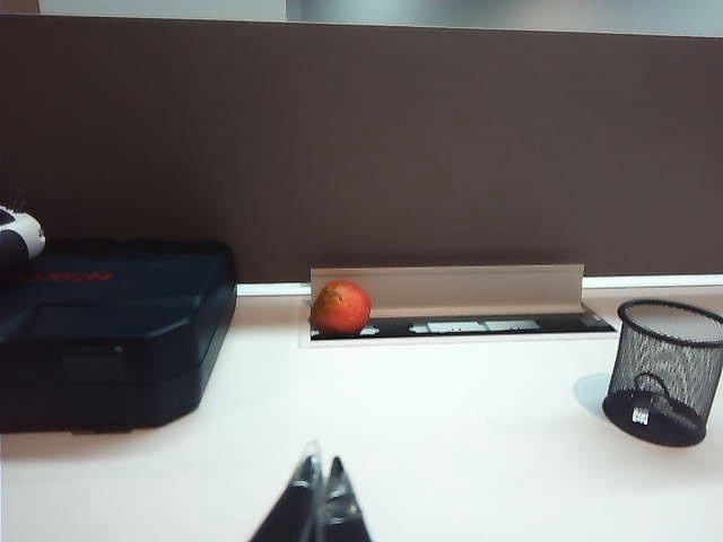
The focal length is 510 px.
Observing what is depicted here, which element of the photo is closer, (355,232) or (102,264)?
(102,264)

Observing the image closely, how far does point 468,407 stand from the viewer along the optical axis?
47.5 centimetres

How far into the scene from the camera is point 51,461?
0.398 metres

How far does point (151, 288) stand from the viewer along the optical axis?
496mm

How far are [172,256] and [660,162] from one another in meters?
0.633

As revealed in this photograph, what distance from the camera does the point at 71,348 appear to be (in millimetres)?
401

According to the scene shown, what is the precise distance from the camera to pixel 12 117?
1.930ft

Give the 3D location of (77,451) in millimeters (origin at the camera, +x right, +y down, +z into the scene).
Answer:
(-234, 143, 410)

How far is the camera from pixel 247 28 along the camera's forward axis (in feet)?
1.903

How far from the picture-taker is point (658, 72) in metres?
0.643

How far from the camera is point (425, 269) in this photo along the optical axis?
2.218 ft

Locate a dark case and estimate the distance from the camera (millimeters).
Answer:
(107, 333), 408 millimeters

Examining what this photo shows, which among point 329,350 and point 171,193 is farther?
point 171,193

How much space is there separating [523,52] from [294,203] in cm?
33.4

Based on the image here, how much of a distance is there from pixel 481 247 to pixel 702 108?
0.330 metres

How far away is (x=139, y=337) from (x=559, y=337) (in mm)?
459

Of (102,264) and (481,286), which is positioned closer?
(102,264)

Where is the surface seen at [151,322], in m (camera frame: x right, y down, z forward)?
(-0.183, 0.042, 0.429)
